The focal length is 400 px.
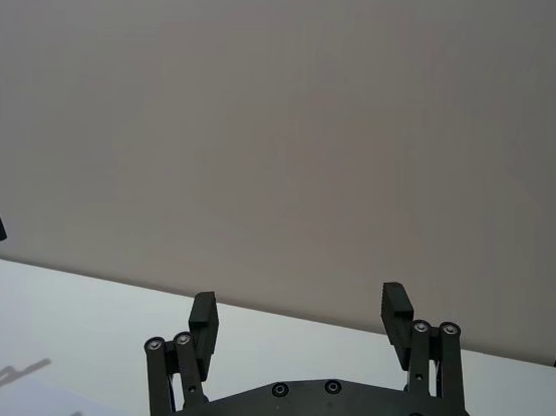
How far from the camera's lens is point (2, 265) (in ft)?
1.914

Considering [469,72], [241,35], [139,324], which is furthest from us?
[139,324]

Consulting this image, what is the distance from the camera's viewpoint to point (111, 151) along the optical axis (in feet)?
1.530

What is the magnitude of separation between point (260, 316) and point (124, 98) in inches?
11.43

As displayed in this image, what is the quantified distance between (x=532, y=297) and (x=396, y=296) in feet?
1.029

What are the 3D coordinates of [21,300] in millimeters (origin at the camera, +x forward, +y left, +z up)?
(505, 321, -116)

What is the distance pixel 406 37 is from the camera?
0.329 m

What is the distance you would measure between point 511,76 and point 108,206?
0.459 m

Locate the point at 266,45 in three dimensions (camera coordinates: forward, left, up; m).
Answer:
(0.367, 0.011, 0.153)

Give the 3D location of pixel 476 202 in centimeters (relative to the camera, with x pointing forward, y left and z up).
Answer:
(36.4, -18.7, 0.5)

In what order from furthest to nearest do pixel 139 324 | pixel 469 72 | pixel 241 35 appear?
1. pixel 139 324
2. pixel 241 35
3. pixel 469 72

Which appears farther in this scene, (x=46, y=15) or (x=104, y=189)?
(x=104, y=189)

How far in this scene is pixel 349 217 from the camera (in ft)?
1.333

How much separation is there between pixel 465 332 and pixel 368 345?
0.351 ft

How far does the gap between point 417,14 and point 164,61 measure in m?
0.248

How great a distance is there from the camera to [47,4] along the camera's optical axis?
1.378ft

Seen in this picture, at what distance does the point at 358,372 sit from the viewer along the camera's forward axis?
15.44 inches

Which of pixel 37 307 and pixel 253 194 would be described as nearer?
pixel 253 194

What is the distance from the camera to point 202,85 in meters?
0.401

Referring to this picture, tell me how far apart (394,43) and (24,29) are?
40.1 centimetres

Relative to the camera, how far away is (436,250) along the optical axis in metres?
0.394

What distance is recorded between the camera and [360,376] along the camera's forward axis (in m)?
0.389

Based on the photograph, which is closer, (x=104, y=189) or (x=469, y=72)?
(x=469, y=72)
